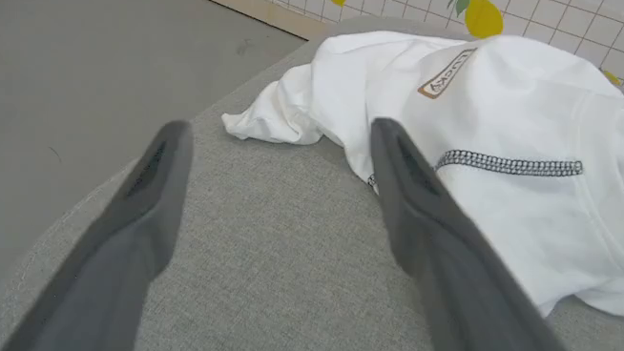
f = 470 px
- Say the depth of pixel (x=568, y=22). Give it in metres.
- Approximately 0.915m.
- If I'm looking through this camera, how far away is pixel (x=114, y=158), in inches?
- Its depth is about 32.4in.
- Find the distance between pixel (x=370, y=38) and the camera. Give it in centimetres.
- It's about 34.9cm away.
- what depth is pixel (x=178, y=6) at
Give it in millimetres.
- I'd say 1293mm.
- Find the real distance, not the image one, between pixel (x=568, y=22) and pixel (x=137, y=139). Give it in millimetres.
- About 859mm, straight-line.
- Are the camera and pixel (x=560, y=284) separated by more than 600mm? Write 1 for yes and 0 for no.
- 0
